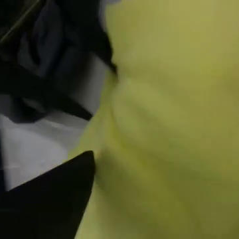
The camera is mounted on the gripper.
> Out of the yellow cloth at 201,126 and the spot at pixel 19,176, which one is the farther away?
The spot at pixel 19,176
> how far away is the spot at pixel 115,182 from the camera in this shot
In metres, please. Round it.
0.11 m
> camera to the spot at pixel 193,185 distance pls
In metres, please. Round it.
0.10 m
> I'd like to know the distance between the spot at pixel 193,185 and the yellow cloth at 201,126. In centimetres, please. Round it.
3 cm
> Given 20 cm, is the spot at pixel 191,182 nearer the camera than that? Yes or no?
Yes
